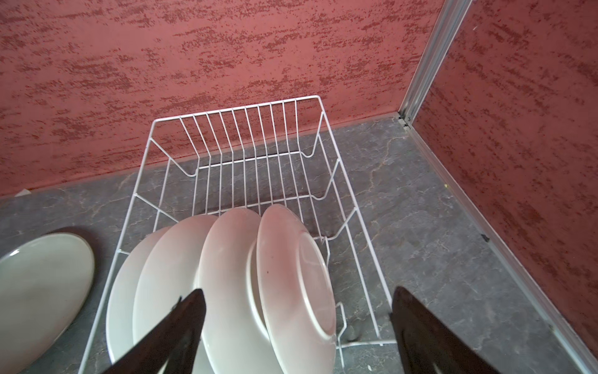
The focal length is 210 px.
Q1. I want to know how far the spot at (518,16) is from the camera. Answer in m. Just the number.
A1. 0.330

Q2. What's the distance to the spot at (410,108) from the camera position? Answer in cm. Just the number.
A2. 56.9

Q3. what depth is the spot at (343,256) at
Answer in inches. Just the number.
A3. 14.8

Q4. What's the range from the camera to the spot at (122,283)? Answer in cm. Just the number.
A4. 20.7

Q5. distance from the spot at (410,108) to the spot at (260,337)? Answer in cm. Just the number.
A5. 60.2

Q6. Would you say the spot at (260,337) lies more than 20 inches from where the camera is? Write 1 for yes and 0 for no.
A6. 0

